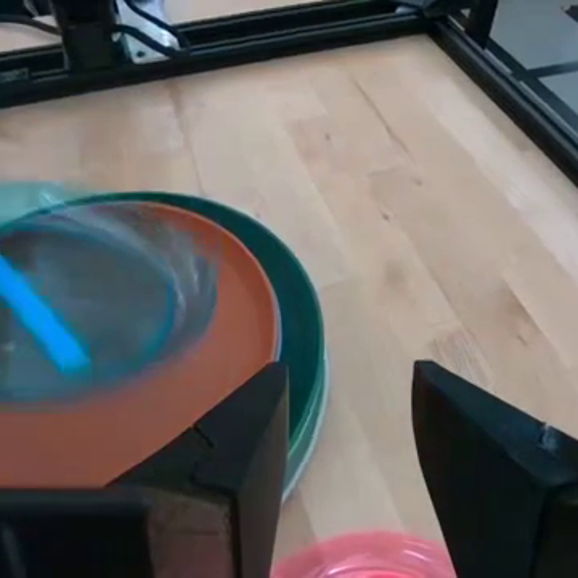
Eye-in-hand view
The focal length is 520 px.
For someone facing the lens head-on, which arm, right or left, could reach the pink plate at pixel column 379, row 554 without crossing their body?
left
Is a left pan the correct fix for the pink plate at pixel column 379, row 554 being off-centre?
no
